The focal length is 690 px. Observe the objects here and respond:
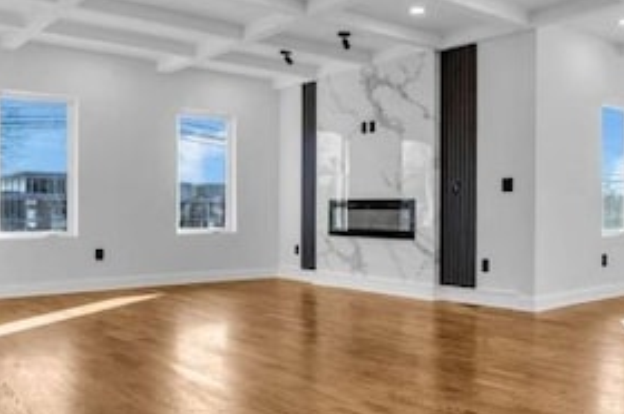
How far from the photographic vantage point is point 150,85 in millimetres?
8460

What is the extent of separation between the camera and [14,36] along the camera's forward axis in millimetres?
7132

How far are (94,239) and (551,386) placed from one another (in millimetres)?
5940

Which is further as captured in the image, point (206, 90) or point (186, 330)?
point (206, 90)

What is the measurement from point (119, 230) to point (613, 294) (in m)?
5.53

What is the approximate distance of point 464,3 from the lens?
5550 millimetres

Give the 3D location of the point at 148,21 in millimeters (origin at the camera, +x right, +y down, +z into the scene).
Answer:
(-1383, -1626, 6418)

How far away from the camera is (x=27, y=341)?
5.06 m

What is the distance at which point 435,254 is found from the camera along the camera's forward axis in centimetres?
703

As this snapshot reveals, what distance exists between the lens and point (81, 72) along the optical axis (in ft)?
26.3

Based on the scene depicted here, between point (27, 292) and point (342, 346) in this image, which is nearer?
point (342, 346)

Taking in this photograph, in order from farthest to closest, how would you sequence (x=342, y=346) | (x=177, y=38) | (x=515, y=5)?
(x=177, y=38)
(x=515, y=5)
(x=342, y=346)

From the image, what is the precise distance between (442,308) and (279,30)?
9.76 feet

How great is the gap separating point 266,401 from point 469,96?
4.38 metres

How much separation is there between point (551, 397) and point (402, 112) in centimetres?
466

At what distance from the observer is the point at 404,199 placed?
7.37m

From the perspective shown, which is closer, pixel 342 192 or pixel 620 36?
pixel 620 36

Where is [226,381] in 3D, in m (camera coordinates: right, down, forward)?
(-0.43, 0.92, 3.72)

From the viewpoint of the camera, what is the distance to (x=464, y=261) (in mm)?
6763

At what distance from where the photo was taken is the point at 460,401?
3202 mm

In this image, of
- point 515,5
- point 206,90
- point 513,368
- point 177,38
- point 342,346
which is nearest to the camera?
point 513,368

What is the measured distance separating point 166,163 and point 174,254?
1.10 m

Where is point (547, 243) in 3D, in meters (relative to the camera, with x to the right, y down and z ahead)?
(2.20, 0.34, 6.16)
